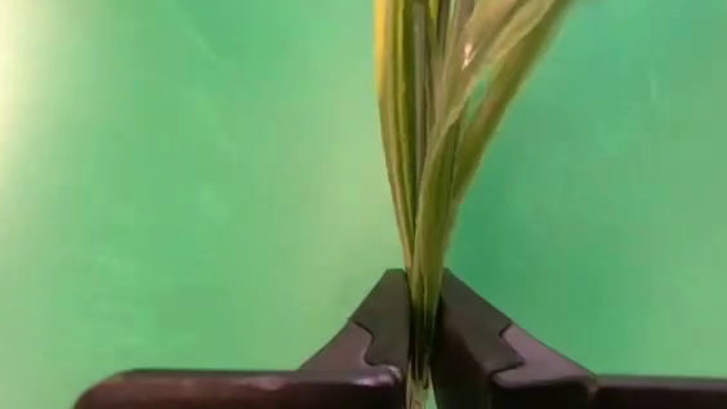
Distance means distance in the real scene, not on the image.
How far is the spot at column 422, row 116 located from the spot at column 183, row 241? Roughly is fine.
About 0.13 metres.
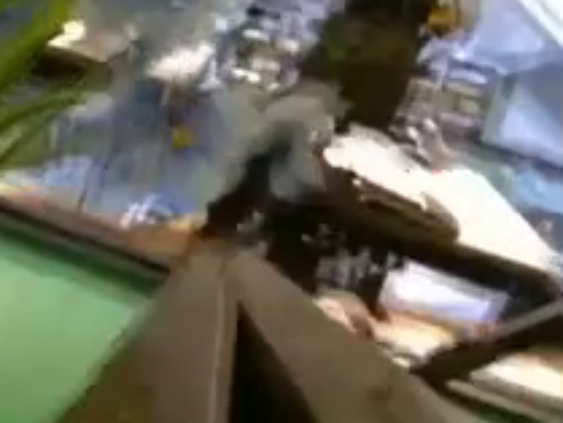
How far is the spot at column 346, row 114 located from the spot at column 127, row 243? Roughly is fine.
About 0.32 metres.
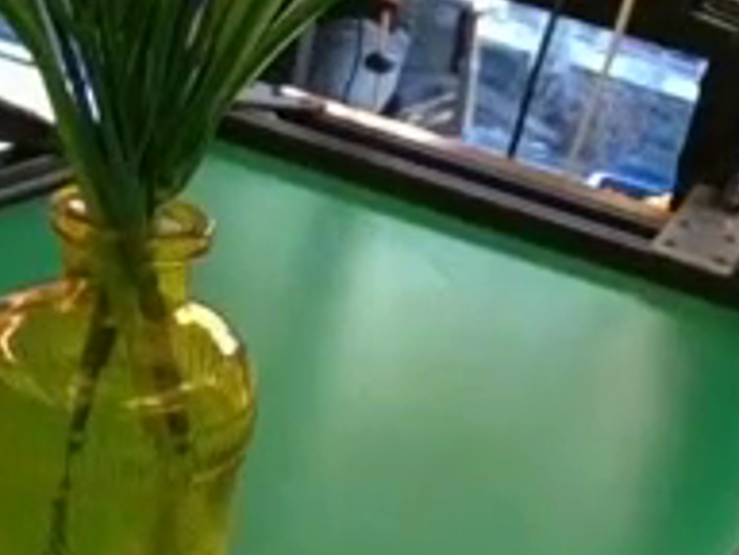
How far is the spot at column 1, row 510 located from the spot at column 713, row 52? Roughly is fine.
About 0.83 metres.
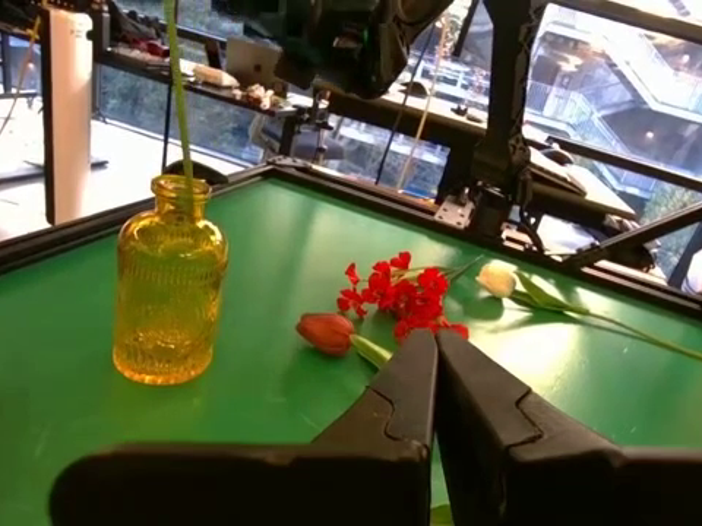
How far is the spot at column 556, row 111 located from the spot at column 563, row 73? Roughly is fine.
About 0.24 metres.
